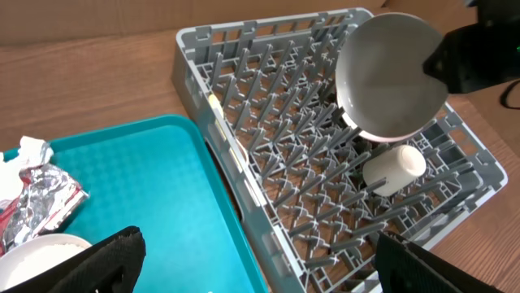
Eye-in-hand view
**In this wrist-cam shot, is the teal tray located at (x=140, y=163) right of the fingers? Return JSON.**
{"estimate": false}

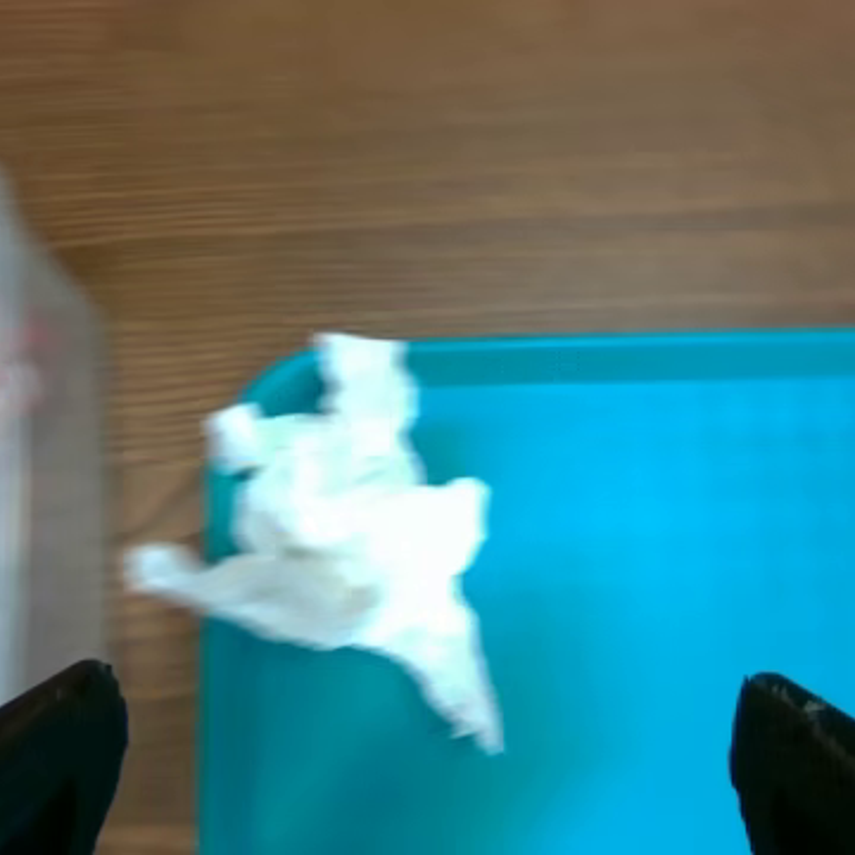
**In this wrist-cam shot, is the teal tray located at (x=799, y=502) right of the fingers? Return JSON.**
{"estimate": true}

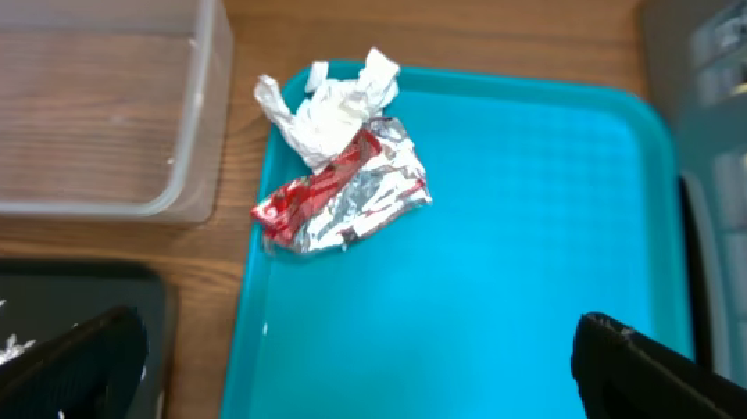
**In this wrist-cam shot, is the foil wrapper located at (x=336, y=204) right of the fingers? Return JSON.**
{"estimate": false}

